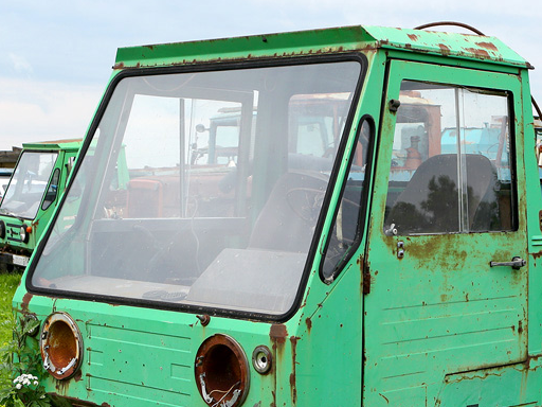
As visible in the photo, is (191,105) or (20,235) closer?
(191,105)

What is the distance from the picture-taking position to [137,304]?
4266 millimetres

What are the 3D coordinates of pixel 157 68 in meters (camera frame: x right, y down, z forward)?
(-0.56, -0.67, 4.88)

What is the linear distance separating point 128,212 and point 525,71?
2.10 meters

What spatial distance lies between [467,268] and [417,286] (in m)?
0.37

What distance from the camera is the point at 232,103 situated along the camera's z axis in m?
4.84

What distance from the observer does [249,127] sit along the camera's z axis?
4.78 metres

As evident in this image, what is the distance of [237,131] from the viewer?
485 centimetres

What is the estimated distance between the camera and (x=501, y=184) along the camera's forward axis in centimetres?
462

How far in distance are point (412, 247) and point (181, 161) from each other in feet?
4.48

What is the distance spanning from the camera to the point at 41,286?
474 cm

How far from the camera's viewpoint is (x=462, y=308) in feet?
14.2

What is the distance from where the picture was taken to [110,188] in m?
4.90

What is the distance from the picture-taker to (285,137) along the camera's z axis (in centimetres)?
452

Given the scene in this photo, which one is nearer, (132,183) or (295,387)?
(295,387)

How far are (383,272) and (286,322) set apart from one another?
0.53 m

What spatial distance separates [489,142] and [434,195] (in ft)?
1.68

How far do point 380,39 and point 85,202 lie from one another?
5.77ft

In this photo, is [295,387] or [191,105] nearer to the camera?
[295,387]

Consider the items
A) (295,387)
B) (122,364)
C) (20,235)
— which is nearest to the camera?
(295,387)

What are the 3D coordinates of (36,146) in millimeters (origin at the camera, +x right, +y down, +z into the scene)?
(-3559, -860, 15068)

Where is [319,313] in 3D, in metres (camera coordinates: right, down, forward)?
(0.18, 0.42, 3.67)

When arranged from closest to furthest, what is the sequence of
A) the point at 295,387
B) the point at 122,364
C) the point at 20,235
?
the point at 295,387
the point at 122,364
the point at 20,235
